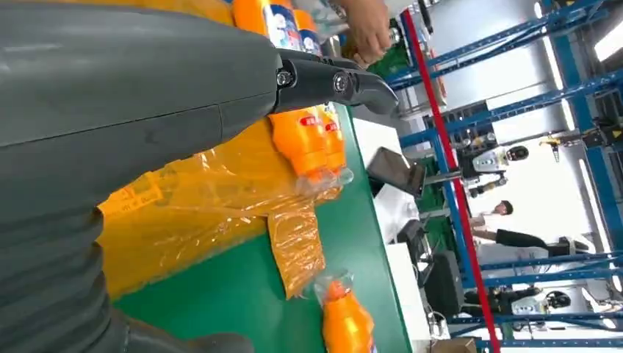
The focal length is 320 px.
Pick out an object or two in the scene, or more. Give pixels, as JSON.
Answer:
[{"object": "paired bottles", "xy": [305, 140]}, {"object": "sheet", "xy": [191, 213]}]

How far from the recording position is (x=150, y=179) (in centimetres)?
29.0

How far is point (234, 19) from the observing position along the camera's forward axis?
17.49 inches
